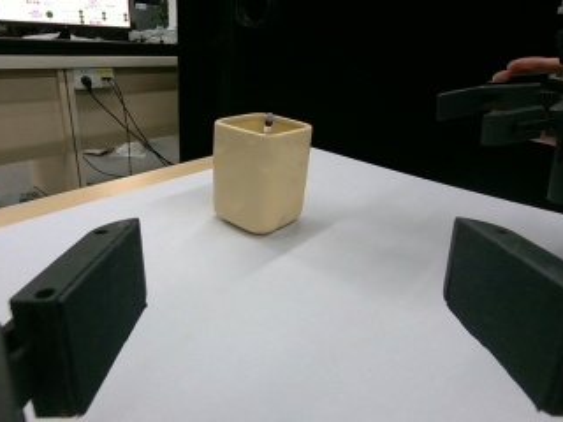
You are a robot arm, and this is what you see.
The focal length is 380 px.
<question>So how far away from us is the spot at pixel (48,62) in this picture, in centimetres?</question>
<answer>Close to 123.6cm.</answer>
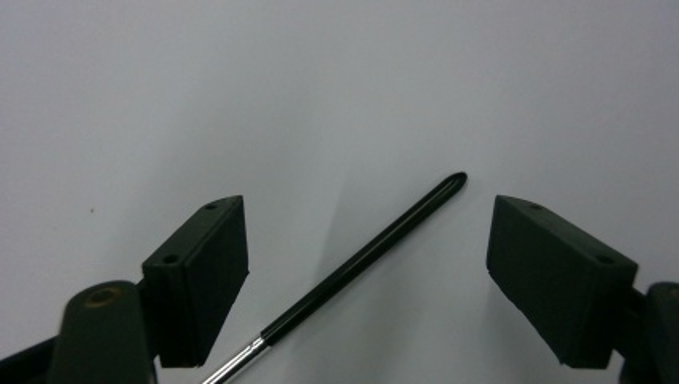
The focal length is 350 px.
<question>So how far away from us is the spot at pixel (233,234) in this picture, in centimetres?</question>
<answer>Close to 8.8cm.</answer>
